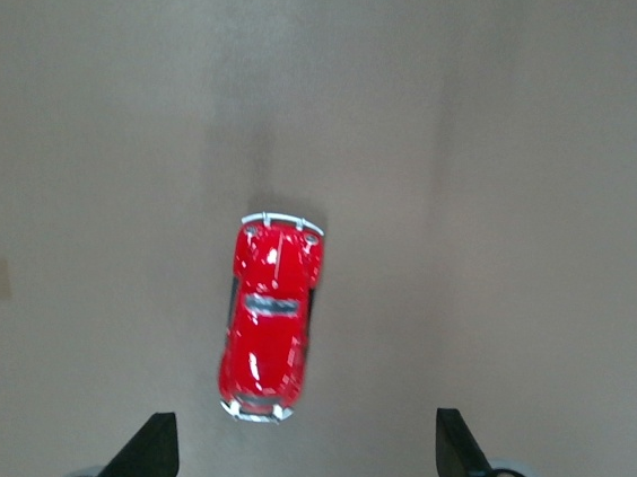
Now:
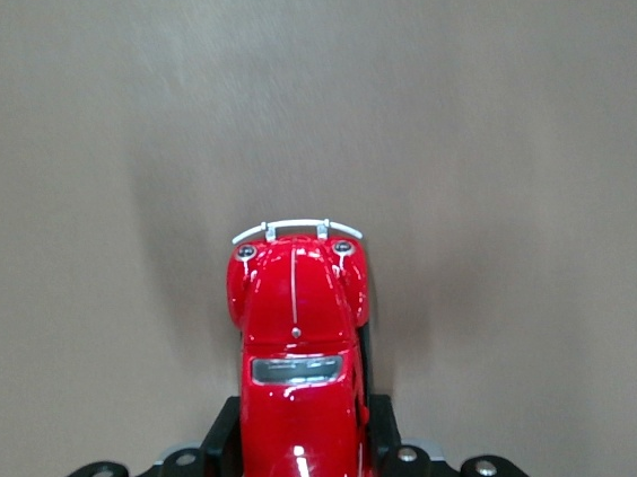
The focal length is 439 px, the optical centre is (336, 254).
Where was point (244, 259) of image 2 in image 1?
[249, 235]
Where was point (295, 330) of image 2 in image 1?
[274, 283]
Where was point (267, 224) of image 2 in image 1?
[266, 214]
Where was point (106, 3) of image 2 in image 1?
[185, 54]
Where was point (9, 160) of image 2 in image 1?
[99, 142]
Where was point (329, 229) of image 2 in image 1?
[304, 226]
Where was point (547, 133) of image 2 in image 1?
[444, 190]
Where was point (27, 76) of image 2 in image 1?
[122, 89]
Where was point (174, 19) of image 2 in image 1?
[228, 73]
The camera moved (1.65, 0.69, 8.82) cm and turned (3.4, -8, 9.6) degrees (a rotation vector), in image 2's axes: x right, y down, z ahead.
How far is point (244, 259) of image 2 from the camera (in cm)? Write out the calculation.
Match in image 1: (249, 235)
Lens distortion: small
Corrected for the turn = (249, 235) rotated by (-3.4, 8, -9.6) degrees = (311, 271)
Disparity in x = 311 - 244 = 67 px
Pixels from centre = 311 - 336 = -25 px
Depth = (focal length * move right - pixels from centre * move ahead) / disparity = (439 * 1.65 - (-25) * 8.82) / 67 = (724.35 - (-220.5)) / 67 = 944.85 / 67 = 14.1 cm
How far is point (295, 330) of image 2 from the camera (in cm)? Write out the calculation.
Match in image 1: (274, 283)
Lens distortion: small
Corrected for the turn = (274, 283) rotated by (-3.4, 8, -9.6) degrees = (343, 314)
Disparity in x = 343 - 295 = 48 px
Pixels from centre = 343 - 336 = 7 px
Depth = (focal length * move right - pixels from centre * move ahead) / disparity = (439 * 1.65 - 7 * 8.82) / 48 = (724.35 - 61.74) / 48 = 662.61 / 48 = 13.8 cm
